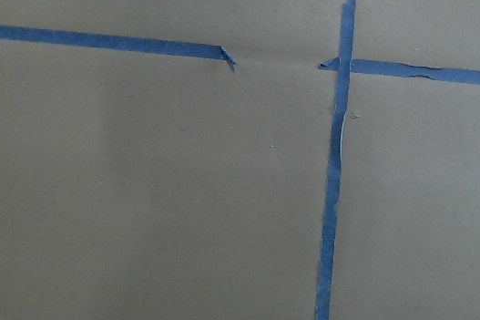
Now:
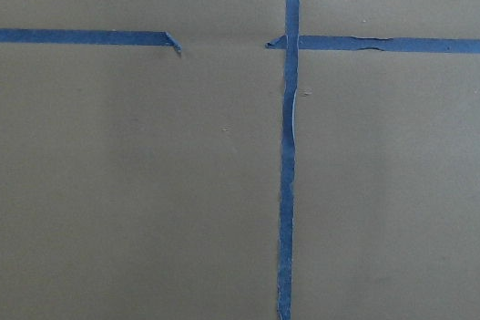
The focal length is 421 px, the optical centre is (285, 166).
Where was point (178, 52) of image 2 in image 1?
[233, 66]
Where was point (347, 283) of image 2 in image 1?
[385, 310]
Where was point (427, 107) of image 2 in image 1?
[474, 137]
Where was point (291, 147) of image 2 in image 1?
[337, 168]
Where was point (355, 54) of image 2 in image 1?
[406, 80]
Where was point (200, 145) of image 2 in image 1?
[247, 160]
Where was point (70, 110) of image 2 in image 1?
[119, 116]
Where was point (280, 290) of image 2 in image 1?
[317, 312]
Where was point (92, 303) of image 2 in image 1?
[125, 314]
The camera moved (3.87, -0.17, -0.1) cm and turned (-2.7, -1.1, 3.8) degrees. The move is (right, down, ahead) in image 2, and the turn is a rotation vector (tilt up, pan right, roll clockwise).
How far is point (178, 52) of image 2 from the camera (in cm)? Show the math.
Match in image 1: (233, 66)
Lens distortion: small
With the camera's turn undone = (233, 66) rotated by (2.7, 1.1, -3.8) degrees = (233, 49)
Parallax in x = 233 - 178 = 55 px
Pixels from centre = 233 - 285 = -52 px
Depth = (focal length * move right - pixels from centre * move ahead) / parallax = (421 * 3.87 - (-52) * (-0.1)) / 55 = (1629.27 - 5.2) / 55 = 1624.07 / 55 = 29.5 cm
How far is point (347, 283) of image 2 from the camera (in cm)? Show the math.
Match in image 1: (385, 310)
Lens distortion: small
With the camera's turn undone = (385, 310) rotated by (2.7, 1.1, -3.8) degrees = (401, 282)
Parallax in x = 401 - 347 = 54 px
Pixels from centre = 401 - 285 = 116 px
Depth = (focal length * move right - pixels from centre * move ahead) / parallax = (421 * 3.87 - 116 * (-0.1)) / 54 = (1629.27 - (-11.6)) / 54 = 1640.87 / 54 = 30.4 cm
